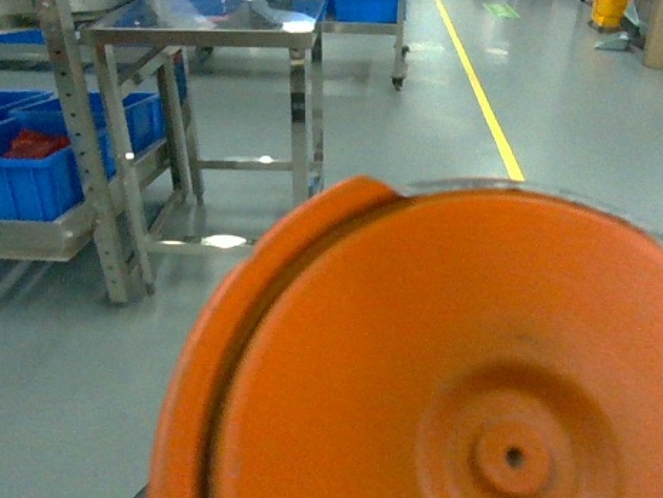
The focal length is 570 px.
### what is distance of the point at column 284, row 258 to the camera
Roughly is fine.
Maybe 3 inches.

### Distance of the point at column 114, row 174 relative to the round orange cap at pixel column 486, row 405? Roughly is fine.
My estimate is 71 inches.

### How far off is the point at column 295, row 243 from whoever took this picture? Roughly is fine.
3 inches.

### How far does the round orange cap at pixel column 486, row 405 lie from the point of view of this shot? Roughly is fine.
The round orange cap at pixel column 486, row 405 sits about 3 inches away.

